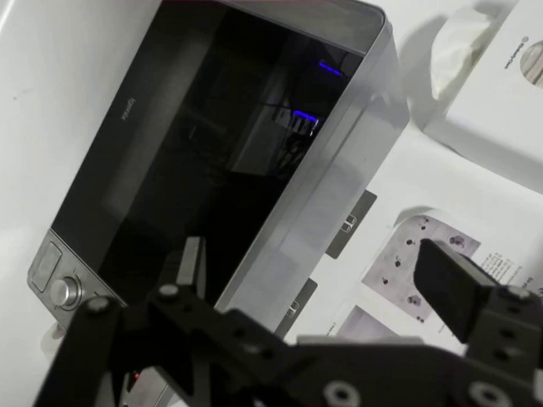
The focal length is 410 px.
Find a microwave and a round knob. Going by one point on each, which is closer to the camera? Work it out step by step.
Microwave: at (257, 117), depth ≈ 38.5 cm
Round knob: at (65, 289), depth ≈ 44.9 cm
Compare the depths: 38.5 < 44.9
Closer: microwave
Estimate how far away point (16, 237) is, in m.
0.491
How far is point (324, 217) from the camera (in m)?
0.500
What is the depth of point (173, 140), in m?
0.430
